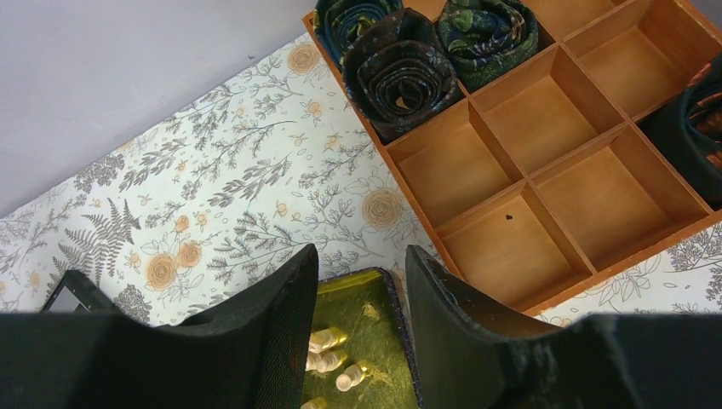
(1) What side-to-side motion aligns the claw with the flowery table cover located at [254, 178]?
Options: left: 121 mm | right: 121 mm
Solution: left: 121 mm
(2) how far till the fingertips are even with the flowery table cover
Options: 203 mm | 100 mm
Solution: 203 mm
